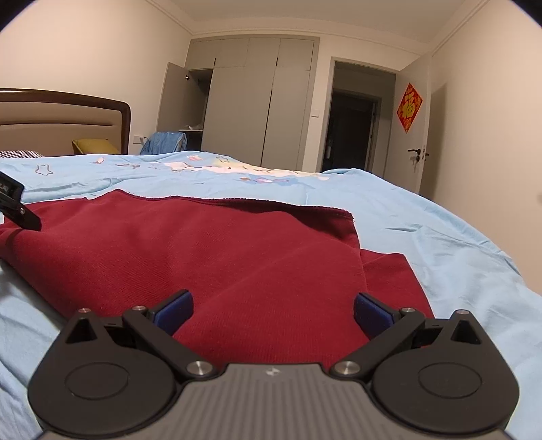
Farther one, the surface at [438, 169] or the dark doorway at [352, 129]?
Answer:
The dark doorway at [352, 129]
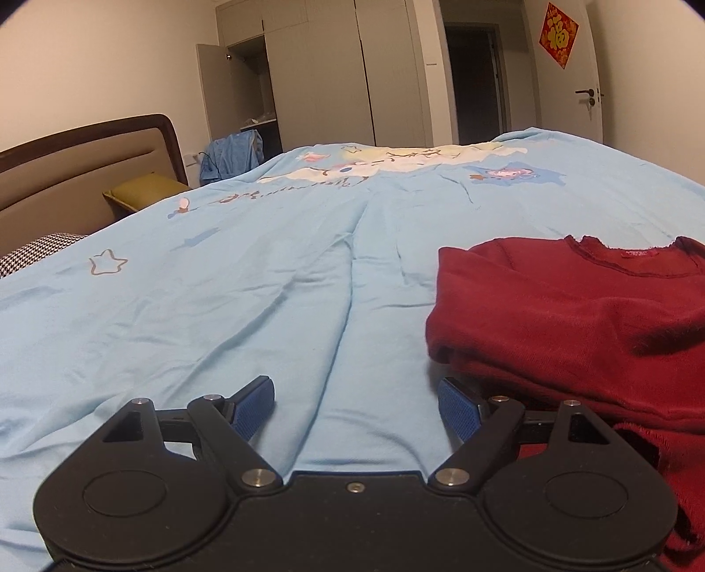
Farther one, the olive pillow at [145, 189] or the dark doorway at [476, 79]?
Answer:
The dark doorway
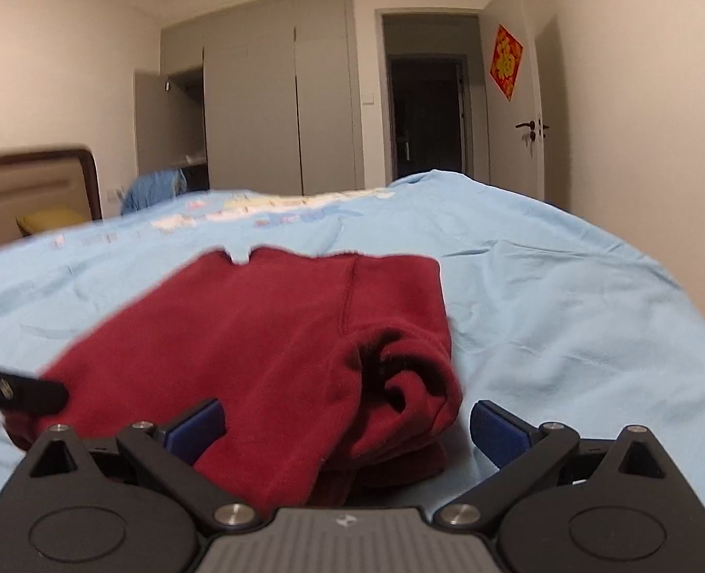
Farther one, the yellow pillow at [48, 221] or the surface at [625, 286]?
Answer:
The yellow pillow at [48, 221]
